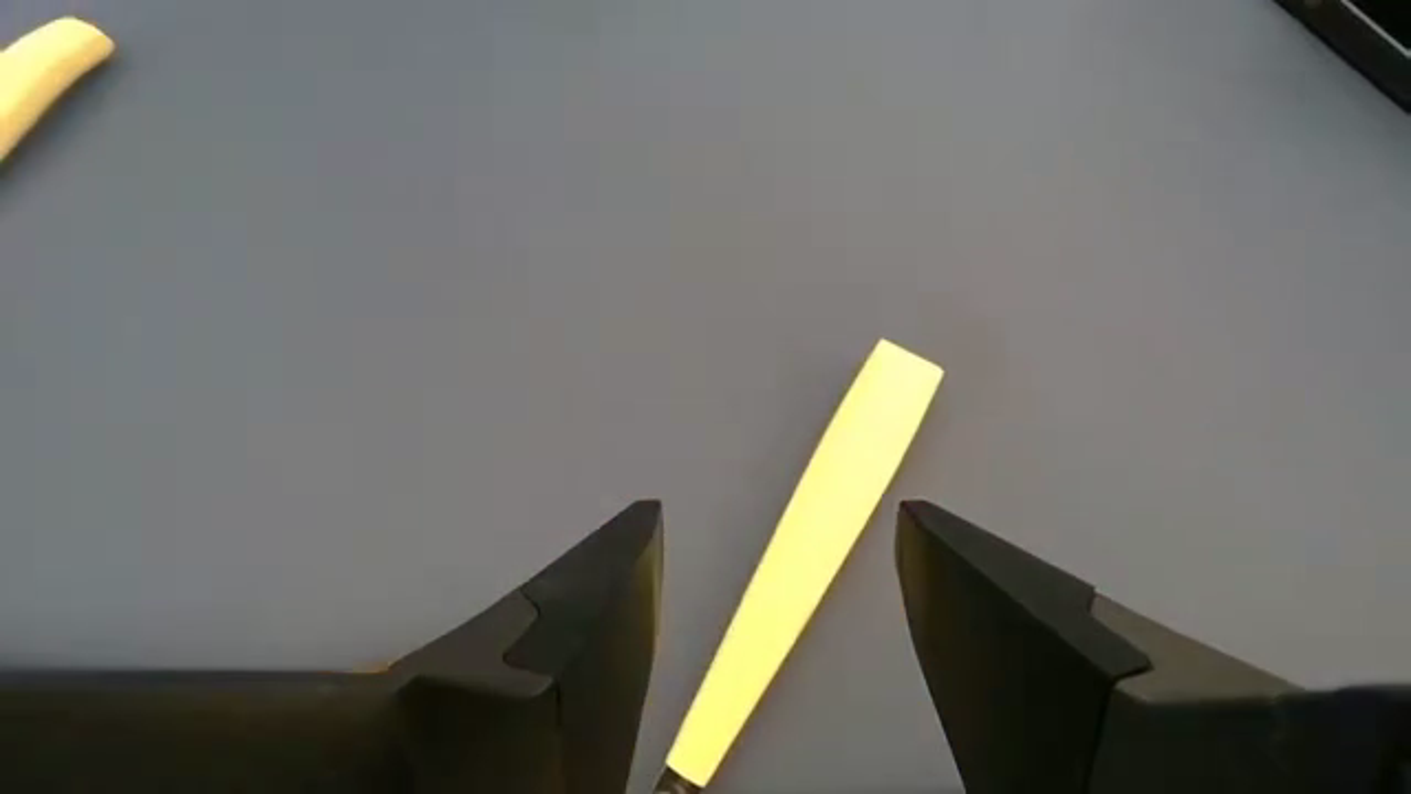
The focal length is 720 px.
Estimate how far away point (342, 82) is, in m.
0.241
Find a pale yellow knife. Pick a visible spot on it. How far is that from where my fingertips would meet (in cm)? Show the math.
Where the fingertips would meet: pixel (778, 528), depth ~ 11.0 cm
Pale yellow knife: pixel (799, 559), depth ~ 16.8 cm
Ahead = object depth - fingertip depth = 16.8 - 11.0 = 5.8 cm
Right of the fingertips ~ 1.0 cm
Down from the fingertips ~ 1.7 cm
Straight-line distance = sqrt(ahead**2 + right**2 + down**2) = sqrt(5.8**2 + 1.0**2 + 1.7**2) = 6.1 cm
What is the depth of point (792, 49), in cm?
24.0
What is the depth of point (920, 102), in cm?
23.0
